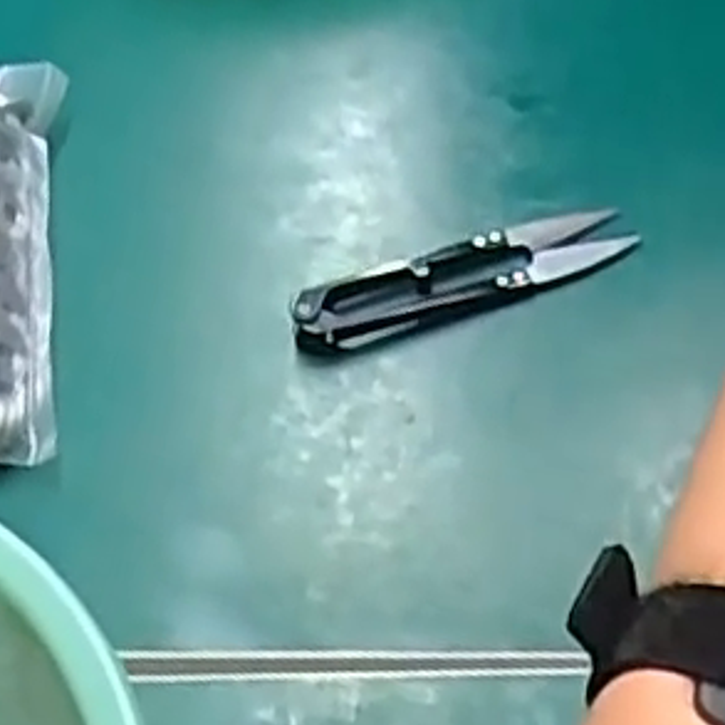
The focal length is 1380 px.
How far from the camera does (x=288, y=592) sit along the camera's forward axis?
1.156 feet

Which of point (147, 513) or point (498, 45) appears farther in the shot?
point (498, 45)

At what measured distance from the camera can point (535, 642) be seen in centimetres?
34.2

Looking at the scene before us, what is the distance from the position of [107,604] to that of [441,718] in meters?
0.087

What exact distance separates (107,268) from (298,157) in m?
0.075

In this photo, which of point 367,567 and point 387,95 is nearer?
point 367,567

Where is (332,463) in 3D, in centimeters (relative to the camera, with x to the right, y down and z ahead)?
(-0.8, 2.7, 37.7)

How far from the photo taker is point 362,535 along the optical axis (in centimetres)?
36.3

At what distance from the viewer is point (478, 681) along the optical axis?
0.334m

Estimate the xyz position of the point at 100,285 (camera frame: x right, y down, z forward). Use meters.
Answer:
(-0.079, -0.023, 0.413)

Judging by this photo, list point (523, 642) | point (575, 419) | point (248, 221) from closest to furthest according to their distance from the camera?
point (523, 642) → point (575, 419) → point (248, 221)

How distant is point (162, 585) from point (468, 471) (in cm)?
8.6

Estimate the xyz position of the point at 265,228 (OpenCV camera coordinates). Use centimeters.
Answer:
(-3.0, -4.2, 42.8)

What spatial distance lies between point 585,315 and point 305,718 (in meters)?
0.142

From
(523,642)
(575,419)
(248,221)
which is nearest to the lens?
(523,642)

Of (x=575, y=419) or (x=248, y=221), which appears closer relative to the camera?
(x=575, y=419)

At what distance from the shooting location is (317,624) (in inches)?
13.71

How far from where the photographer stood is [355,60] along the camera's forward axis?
1.565 ft

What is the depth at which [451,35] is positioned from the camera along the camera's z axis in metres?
0.480

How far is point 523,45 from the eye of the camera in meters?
0.467

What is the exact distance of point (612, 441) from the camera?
0.381 metres

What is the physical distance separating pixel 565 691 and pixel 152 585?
10.3 centimetres
